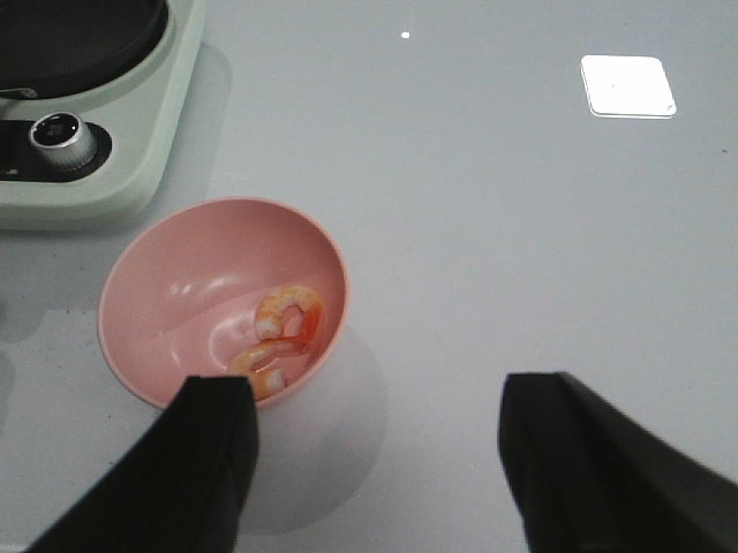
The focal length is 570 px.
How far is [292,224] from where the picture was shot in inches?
13.71

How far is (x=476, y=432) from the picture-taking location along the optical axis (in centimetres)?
32.8

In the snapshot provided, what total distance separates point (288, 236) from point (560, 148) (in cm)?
23.1

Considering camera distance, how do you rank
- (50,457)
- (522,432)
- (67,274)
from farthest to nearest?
(67,274)
(50,457)
(522,432)

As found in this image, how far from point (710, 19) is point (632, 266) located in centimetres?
30.3

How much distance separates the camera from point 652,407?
13.20 inches

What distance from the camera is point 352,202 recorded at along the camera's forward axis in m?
0.42

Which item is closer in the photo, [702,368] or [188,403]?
[188,403]

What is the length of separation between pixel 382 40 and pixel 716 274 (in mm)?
330

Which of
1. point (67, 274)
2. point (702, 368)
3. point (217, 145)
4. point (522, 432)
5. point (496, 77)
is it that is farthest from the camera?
point (496, 77)

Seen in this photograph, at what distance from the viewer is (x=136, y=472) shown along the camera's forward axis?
3.25 inches

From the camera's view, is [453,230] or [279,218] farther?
[453,230]

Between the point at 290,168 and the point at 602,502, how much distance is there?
38.2 centimetres

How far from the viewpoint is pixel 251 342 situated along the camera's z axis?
35.2 centimetres

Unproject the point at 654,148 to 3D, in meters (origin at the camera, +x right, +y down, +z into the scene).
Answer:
(0.224, -0.089, 0.444)

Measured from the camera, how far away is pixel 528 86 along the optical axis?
0.48 meters

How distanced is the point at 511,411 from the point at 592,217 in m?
0.34

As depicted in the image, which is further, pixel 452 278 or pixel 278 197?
pixel 278 197

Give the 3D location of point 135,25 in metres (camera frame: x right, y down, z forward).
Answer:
(-0.167, -0.172, 0.417)

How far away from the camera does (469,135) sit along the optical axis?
45.2 centimetres

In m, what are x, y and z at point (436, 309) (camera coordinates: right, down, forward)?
(0.046, 0.030, 0.371)

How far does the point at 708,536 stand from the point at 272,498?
10.97 inches

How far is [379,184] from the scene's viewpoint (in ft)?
1.40
